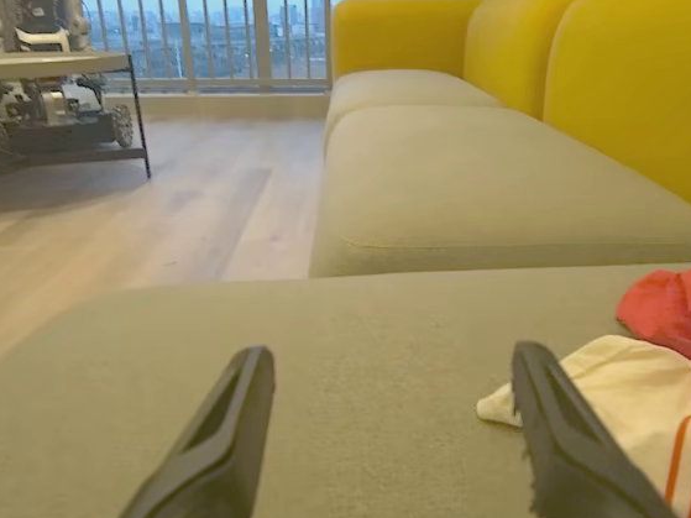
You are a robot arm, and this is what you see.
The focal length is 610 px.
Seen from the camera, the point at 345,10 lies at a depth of 114 inches.
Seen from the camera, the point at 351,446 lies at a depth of 12 inches.
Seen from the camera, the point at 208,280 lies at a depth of 59 inches.
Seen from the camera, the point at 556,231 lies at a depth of 29 inches.
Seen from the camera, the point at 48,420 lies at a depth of 14 inches.
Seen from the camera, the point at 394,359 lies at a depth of 15 inches.
